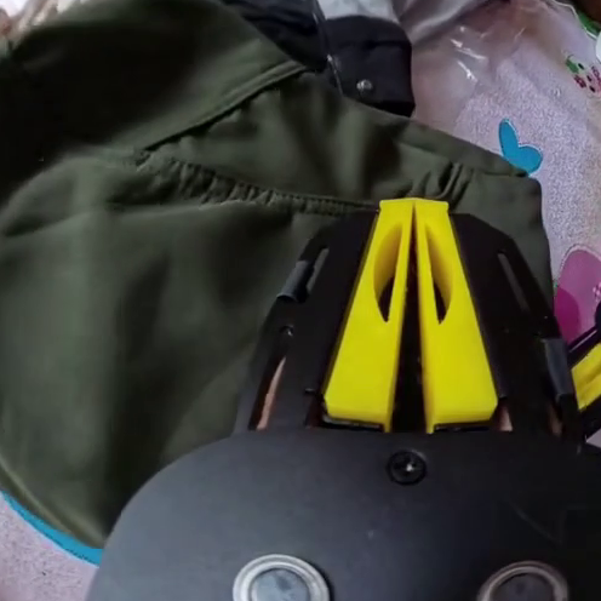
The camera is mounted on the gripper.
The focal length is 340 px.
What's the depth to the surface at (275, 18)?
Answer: 214 mm
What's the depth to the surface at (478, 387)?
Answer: 65 mm
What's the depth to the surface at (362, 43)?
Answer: 202 mm
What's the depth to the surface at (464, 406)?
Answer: 63 mm
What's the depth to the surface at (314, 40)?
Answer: 218 mm
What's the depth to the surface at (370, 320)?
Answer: 82 mm
